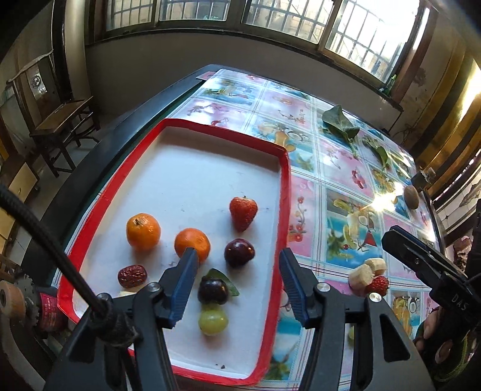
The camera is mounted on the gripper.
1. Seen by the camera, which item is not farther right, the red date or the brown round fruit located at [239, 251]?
the red date
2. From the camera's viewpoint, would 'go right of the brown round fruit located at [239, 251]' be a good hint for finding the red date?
no
